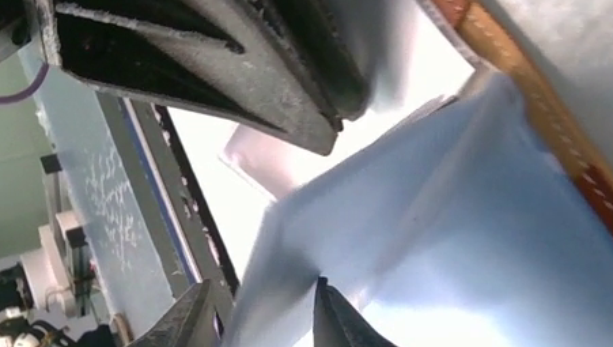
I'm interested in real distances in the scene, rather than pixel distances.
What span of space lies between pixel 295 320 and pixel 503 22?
0.083 metres

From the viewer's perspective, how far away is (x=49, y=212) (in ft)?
3.112

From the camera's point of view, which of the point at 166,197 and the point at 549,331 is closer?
the point at 549,331

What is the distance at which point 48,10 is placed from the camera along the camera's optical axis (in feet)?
0.491

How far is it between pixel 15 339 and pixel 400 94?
40.88 inches

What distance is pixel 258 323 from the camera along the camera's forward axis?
0.427ft

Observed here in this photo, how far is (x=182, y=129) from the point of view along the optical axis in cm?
33.0

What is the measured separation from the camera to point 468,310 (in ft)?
0.487

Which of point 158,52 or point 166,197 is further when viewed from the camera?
point 166,197

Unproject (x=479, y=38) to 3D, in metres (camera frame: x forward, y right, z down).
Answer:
(0.133, 0.037, -0.029)

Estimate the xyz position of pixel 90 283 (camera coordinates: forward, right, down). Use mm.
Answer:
(968, -370, 188)

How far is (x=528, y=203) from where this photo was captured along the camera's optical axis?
0.127 m

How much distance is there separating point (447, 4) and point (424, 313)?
8.1 cm

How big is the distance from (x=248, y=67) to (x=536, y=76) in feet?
0.227

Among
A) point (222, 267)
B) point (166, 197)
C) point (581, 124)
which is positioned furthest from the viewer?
point (166, 197)

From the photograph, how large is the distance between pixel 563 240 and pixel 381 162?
40 mm

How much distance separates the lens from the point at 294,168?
8.56 inches

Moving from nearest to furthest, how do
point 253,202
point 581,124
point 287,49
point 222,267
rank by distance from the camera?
point 581,124
point 287,49
point 253,202
point 222,267

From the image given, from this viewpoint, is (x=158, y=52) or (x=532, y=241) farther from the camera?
(x=158, y=52)

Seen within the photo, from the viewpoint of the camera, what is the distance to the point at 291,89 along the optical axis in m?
0.153

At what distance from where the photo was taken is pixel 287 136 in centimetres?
16.6

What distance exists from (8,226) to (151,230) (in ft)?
5.426

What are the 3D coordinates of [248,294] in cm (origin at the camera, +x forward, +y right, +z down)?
(12.1, -1.2, 2.5)
